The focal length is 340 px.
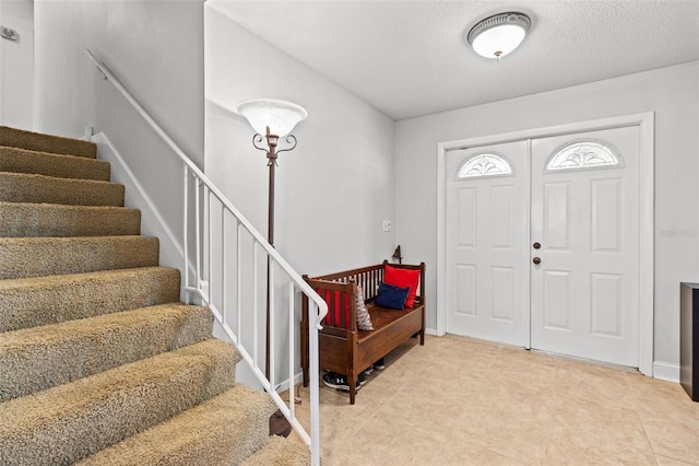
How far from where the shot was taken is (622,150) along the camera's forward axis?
116 inches

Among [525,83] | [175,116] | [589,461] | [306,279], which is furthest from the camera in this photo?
[525,83]

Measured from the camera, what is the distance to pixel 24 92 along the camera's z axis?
3.78 meters

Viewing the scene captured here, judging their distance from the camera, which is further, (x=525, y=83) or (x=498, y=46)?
(x=525, y=83)

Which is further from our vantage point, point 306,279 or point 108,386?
point 306,279

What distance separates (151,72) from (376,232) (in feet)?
7.81

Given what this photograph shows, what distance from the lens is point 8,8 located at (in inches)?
143

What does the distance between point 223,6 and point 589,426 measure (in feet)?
10.9

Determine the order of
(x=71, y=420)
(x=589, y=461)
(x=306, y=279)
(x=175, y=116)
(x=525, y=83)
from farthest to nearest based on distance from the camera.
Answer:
1. (x=525, y=83)
2. (x=306, y=279)
3. (x=175, y=116)
4. (x=589, y=461)
5. (x=71, y=420)

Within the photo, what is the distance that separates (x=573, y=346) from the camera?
3168 mm

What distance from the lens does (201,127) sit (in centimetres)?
203

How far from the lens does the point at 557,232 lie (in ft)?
10.6

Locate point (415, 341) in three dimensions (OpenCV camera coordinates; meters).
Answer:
(0.68, 1.12, 3.53)

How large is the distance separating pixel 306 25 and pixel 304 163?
0.93 metres

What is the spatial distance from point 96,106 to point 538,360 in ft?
14.2

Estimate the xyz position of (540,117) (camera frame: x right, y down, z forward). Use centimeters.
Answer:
(181, -110, 325)

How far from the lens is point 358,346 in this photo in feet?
7.70

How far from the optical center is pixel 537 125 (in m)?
3.26

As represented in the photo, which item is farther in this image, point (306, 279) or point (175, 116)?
point (306, 279)

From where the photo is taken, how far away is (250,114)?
195 cm

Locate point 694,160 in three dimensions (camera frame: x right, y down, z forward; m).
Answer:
(2.67, -0.56, 2.65)

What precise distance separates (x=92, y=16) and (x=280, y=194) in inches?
85.6

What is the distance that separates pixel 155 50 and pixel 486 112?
297 centimetres
